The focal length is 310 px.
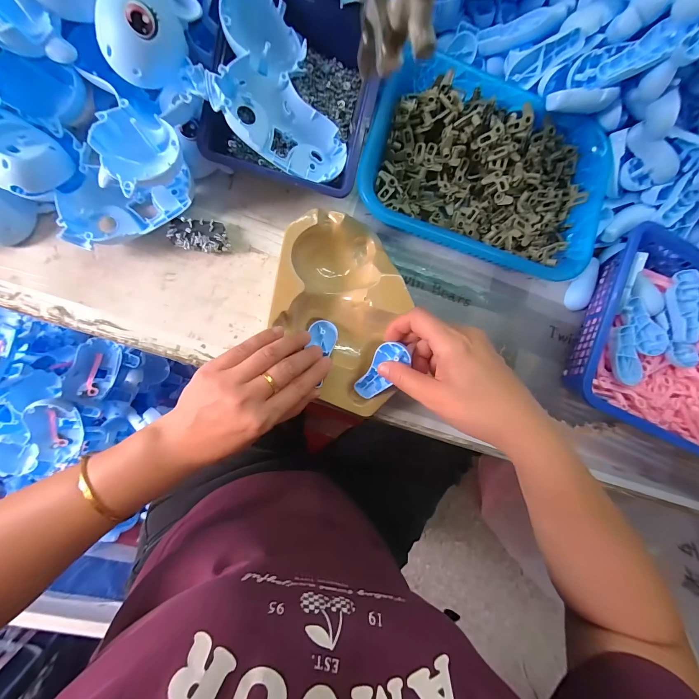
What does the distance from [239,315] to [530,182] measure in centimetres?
34.6

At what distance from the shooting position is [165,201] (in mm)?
307

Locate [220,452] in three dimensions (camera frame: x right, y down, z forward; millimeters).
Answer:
(-105, 84, 250)

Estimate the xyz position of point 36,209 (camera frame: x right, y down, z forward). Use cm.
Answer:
(-29.9, -13.4, 29.3)

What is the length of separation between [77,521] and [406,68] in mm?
530

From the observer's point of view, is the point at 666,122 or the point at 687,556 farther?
the point at 687,556

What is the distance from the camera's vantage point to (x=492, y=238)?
0.353 m

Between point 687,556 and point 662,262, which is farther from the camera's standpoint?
point 687,556

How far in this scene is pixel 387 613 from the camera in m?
0.196

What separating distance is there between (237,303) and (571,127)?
43.3 cm

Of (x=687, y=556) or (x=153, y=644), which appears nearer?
(x=153, y=644)

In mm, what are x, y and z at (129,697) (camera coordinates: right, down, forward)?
(-99, 156, 138)

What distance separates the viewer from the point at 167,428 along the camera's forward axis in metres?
0.247

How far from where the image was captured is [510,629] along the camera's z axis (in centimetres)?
105.5

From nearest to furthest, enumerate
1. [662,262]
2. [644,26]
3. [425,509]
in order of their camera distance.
[644,26]
[662,262]
[425,509]

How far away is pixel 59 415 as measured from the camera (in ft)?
1.572

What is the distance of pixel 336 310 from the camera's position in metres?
0.314

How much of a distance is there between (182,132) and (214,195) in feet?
0.189

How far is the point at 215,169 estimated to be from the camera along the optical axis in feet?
1.067

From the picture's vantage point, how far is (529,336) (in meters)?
0.372

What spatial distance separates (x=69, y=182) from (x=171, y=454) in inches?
10.44

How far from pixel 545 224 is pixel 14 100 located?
0.532 meters

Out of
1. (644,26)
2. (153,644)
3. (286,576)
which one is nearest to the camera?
(153,644)
